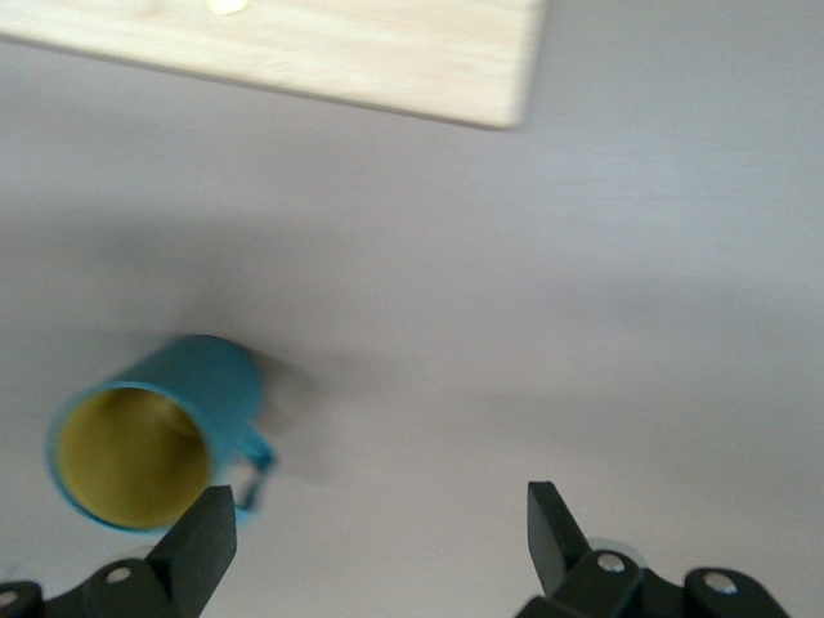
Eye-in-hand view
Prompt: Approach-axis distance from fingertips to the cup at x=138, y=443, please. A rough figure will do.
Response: Roughly 127 mm.

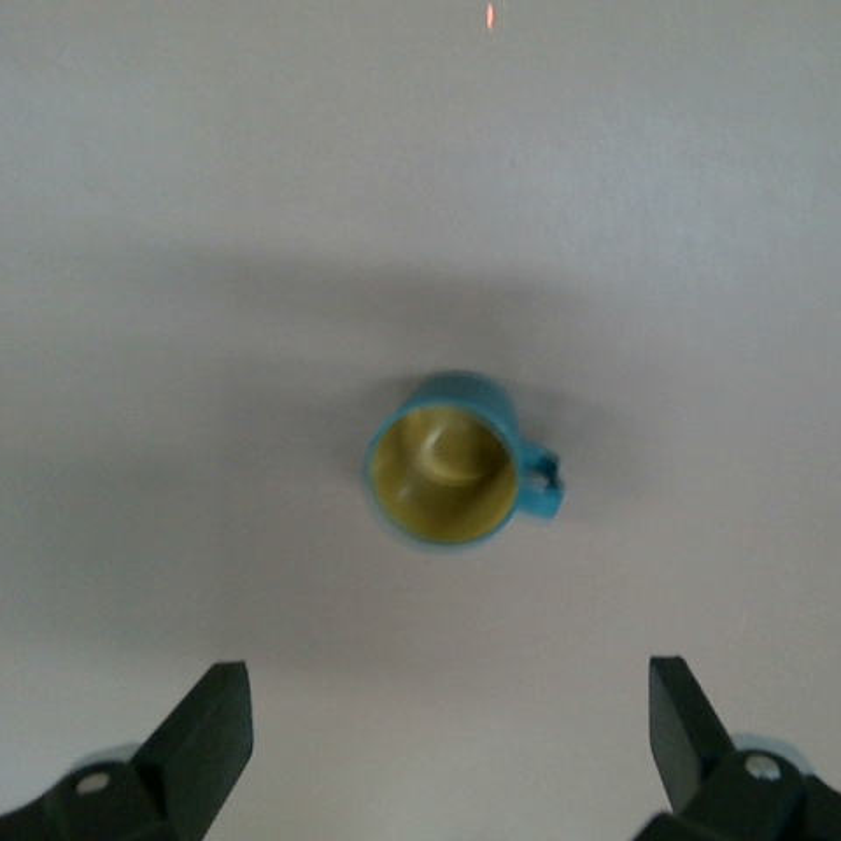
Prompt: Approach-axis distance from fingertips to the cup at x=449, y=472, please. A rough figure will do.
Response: Roughly 277 mm.

